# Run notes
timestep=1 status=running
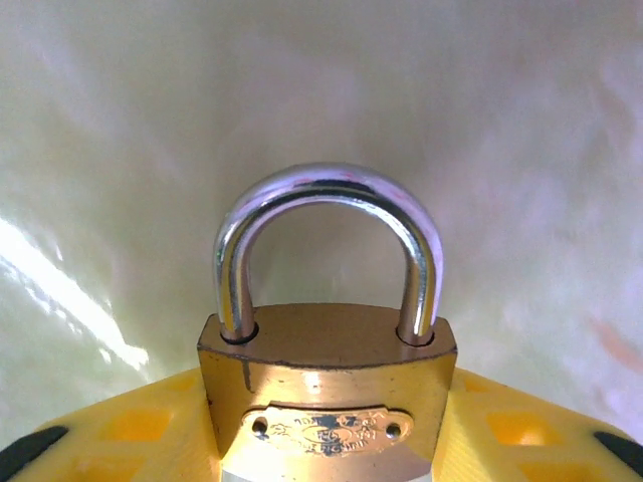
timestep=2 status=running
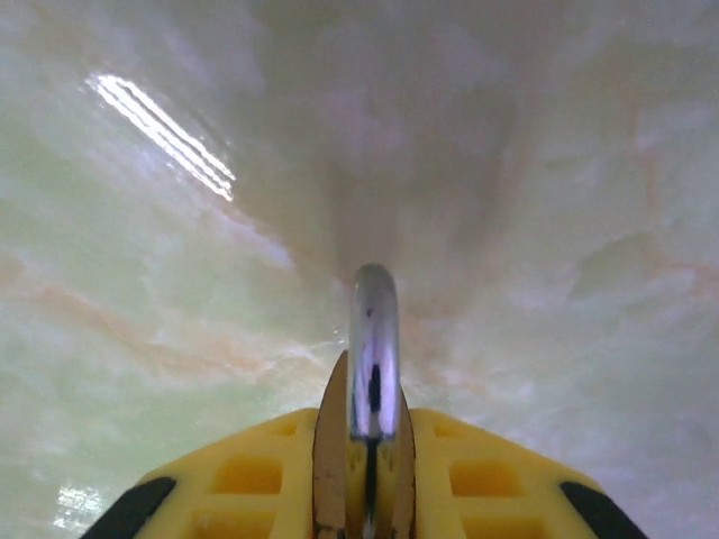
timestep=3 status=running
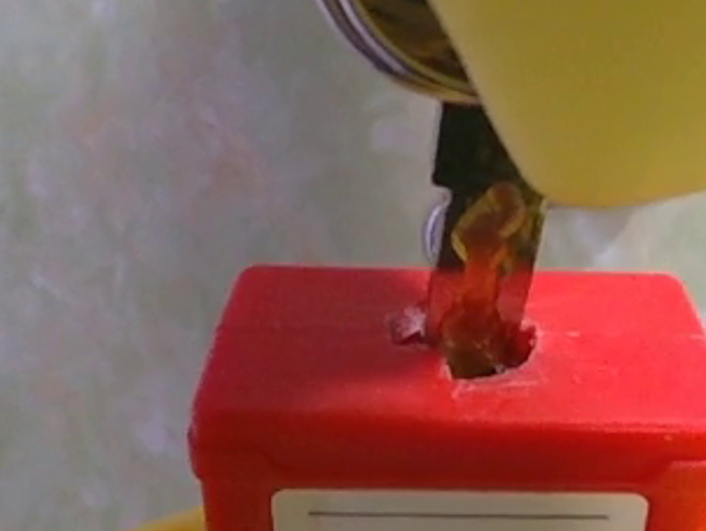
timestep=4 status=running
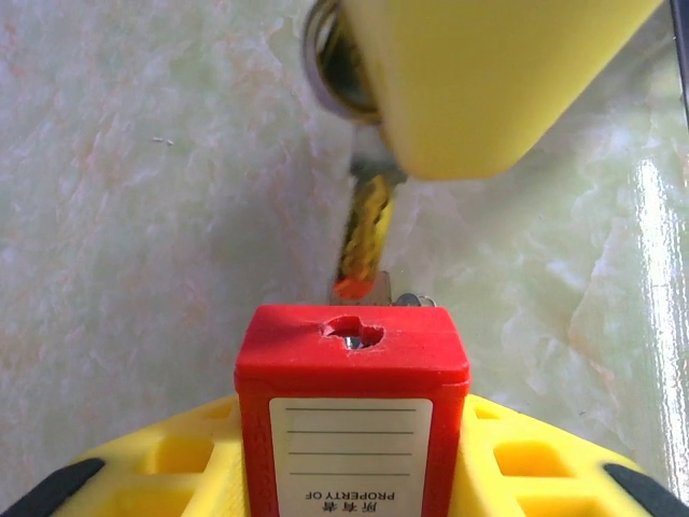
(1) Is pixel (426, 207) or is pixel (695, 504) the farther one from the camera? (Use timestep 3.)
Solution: pixel (426, 207)
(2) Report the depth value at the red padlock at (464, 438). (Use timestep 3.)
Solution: roughly 6.3cm
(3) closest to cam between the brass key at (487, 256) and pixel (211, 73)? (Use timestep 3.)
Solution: the brass key at (487, 256)
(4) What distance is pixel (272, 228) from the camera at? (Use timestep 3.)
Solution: roughly 35.8cm
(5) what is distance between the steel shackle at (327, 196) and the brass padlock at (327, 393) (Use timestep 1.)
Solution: roughly 3.4cm
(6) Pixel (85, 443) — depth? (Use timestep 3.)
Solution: roughly 41.4cm
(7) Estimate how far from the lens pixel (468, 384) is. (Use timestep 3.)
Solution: roughly 6.5cm
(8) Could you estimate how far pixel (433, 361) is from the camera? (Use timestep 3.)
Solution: roughly 6.8cm
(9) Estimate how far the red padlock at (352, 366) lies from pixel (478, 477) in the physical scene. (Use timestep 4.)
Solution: roughly 2.3cm
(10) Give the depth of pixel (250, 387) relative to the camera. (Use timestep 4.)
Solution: roughly 6.7cm
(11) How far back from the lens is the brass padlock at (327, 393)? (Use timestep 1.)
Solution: roughly 6.8cm
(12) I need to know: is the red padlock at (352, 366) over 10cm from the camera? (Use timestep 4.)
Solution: no
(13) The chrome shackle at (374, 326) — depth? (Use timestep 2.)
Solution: roughly 6.2cm
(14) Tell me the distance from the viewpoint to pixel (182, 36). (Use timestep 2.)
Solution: roughly 6.3cm
